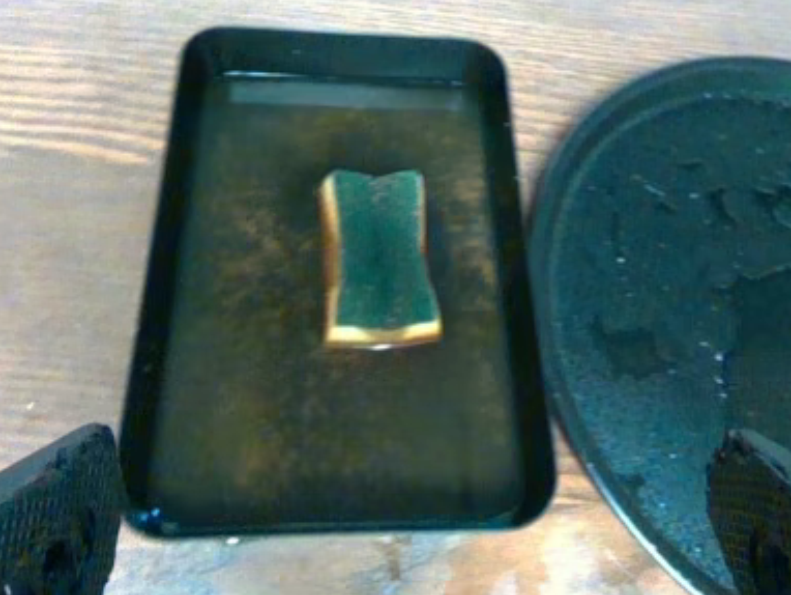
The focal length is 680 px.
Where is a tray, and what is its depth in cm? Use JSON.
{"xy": [295, 438], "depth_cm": 31.9}
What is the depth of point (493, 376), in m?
0.344
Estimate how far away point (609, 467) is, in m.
0.327
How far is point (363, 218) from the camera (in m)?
0.347
